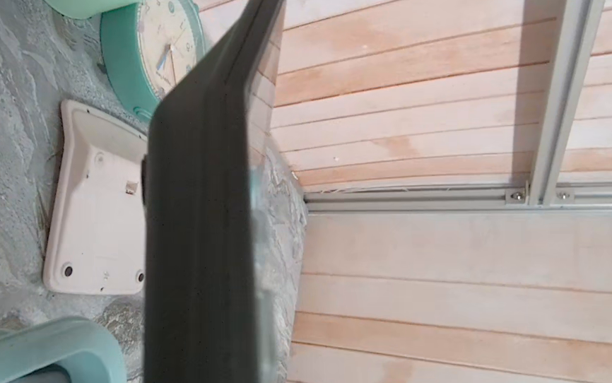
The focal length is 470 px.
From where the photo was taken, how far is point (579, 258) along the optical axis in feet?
2.729

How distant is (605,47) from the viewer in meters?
0.609

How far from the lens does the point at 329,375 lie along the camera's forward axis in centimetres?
85.5

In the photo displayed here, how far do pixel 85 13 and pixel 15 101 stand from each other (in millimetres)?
95

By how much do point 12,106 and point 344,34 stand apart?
0.412 m

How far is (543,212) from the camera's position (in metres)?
0.870

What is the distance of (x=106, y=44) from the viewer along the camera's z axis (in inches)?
15.33

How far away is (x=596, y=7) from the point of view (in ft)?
1.677

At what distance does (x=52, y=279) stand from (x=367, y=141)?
576 millimetres

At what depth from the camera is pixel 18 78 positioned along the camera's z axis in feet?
1.005

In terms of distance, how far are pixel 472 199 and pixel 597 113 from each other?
0.228 m

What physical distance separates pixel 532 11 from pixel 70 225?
51.4 cm

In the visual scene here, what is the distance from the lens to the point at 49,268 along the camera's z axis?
31.9 cm

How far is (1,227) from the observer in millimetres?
288

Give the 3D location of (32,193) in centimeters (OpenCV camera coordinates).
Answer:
(-20.2, 0.1, 31.5)

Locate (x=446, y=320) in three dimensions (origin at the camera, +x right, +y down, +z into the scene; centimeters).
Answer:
(21.7, 20.2, 84.3)

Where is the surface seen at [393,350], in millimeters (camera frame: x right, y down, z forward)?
(138, 255, 847)
